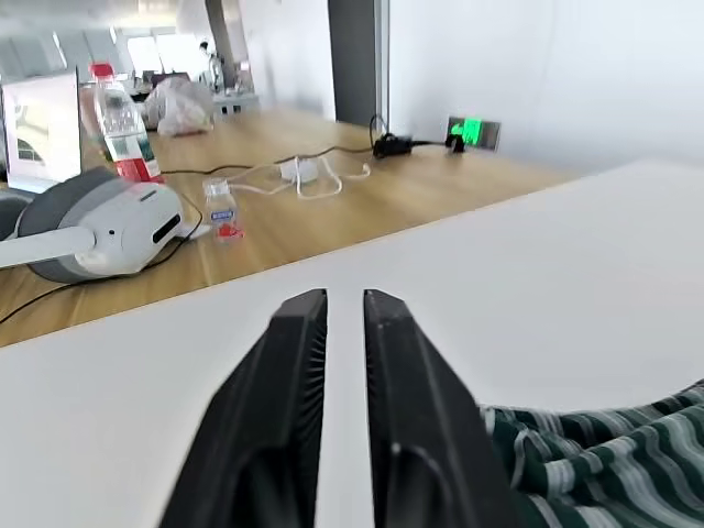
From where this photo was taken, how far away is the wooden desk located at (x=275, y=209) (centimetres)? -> Maybe 55.2 centimetres.
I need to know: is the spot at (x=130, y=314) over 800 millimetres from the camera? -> No
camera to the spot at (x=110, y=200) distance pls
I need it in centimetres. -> I'd say 35.5 centimetres.
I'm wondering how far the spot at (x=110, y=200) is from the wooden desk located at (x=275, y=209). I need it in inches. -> Best guess: 9.4 inches.
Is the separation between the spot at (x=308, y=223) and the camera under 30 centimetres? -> No
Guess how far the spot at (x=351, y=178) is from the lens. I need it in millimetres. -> Close to 663 millimetres.
